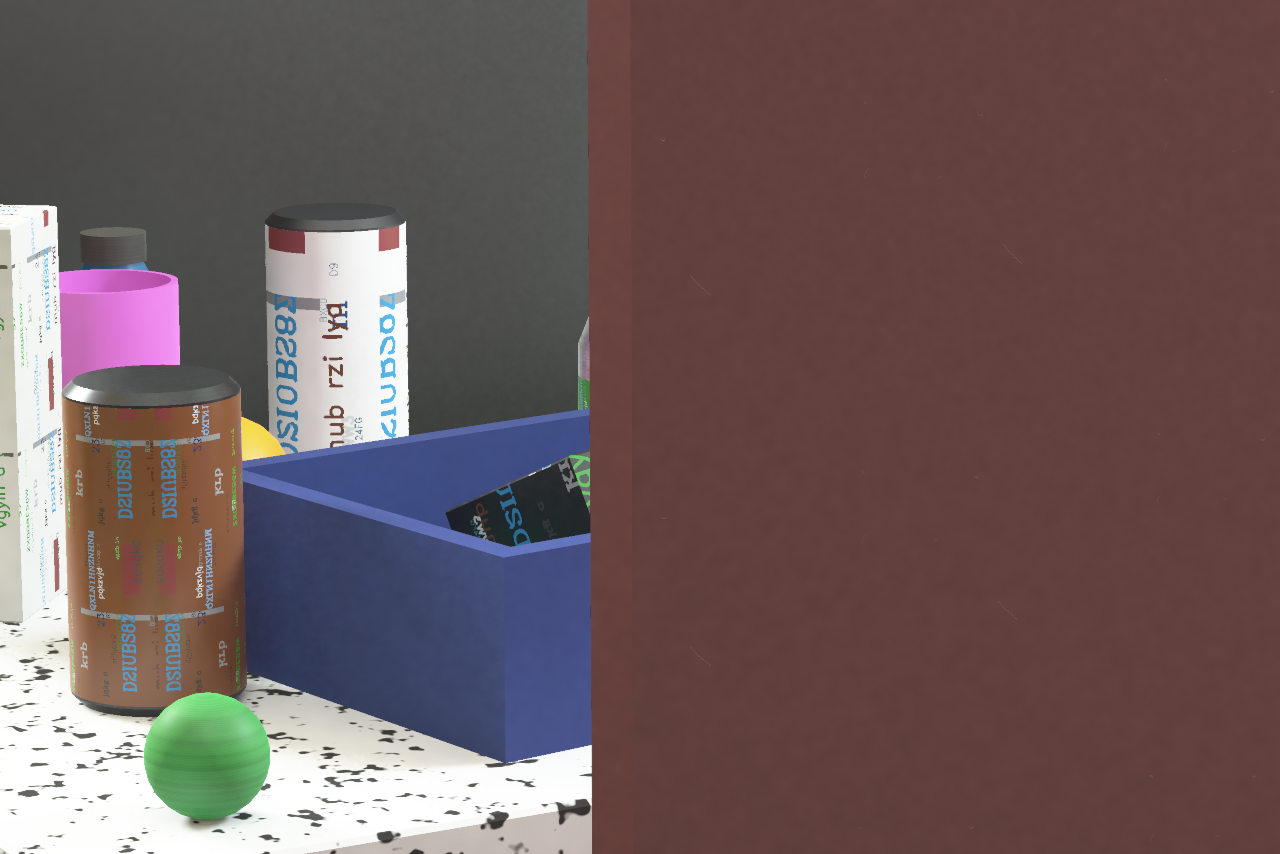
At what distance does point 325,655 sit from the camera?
1602mm

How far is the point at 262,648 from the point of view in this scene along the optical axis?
1636 mm

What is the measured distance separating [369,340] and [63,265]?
174 millimetres

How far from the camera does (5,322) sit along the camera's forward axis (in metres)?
1.70

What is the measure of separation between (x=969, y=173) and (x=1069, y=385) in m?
0.06

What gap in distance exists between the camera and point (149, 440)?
1557mm

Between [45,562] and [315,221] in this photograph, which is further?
[315,221]

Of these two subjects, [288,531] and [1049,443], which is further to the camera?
[288,531]

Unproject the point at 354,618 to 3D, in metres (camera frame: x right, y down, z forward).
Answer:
(-0.106, 0.071, 1.583)

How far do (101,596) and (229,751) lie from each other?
0.532 ft

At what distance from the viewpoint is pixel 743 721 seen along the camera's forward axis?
1.04 metres

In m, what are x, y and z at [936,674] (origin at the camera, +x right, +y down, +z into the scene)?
(0.074, 0.062, 1.072)

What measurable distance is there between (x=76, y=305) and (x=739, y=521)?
0.85 metres

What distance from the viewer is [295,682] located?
5.316 ft

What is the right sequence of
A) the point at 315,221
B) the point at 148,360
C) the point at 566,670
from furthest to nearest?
the point at 315,221 > the point at 148,360 > the point at 566,670

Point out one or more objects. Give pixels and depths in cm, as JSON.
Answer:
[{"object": "ball", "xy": [206, 756], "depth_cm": 142.7}]

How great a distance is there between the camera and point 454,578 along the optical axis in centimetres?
152.9

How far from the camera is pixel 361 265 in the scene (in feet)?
6.50
